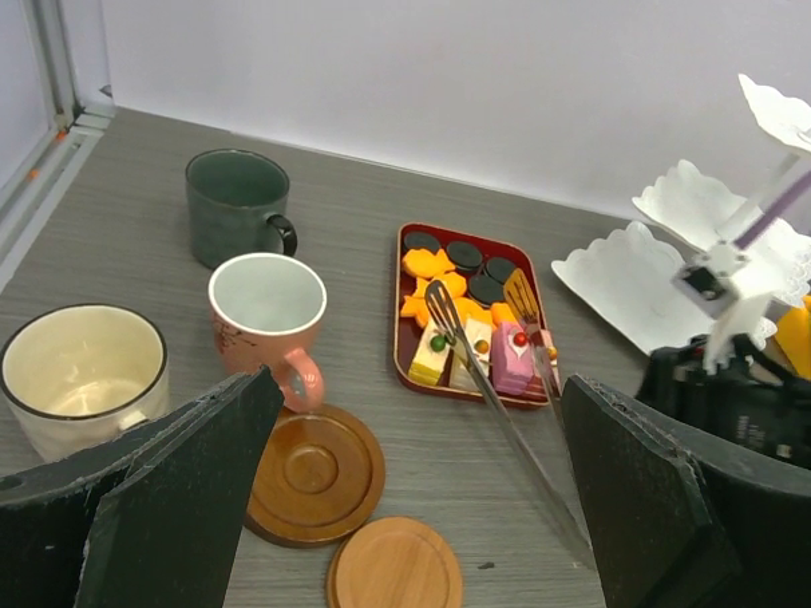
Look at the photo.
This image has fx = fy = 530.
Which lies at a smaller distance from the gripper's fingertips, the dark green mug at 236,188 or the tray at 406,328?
tray

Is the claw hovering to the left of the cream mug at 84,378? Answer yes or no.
No.

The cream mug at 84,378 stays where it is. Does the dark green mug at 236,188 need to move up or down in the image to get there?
down

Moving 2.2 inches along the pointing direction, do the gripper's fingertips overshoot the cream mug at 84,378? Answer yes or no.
No.

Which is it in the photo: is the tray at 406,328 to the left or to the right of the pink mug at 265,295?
right

